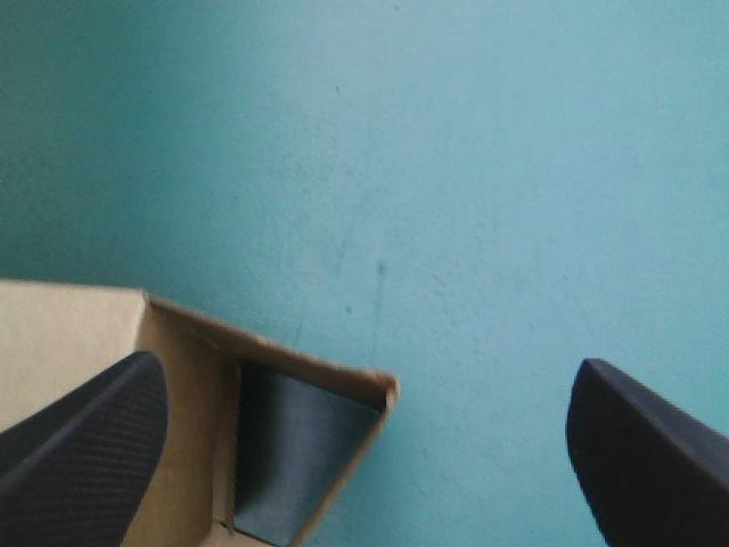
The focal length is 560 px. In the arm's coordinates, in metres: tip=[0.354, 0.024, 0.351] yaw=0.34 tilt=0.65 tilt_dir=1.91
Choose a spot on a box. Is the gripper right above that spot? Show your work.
Box: pixel (180, 509)
Where the gripper would land: (360, 406)
Offset right in the image: about -0.095 m
Offset up in the image: about -0.055 m
Image right, in the arm's axes = (cos(yaw), sin(yaw)) = (cos(0.34), sin(0.34)) = (0.943, 0.333)
Image up, in the arm's axes = (-sin(yaw), cos(yaw)) = (-0.333, 0.943)
Move = offset right * image right + offset up * image up = -0.095 * (0.943, 0.333) + (-0.055) * (-0.333, 0.943) = (-0.071, -0.083) m
New position = tip + move = (0.354, 0.024) + (-0.071, -0.083) = (0.283, -0.059) m
Length of the move = sqrt((-0.071)^2 + (-0.083)^2) = 0.109 m
Lined up (within 0.02 m)? 0.109 >= 0.02, so no
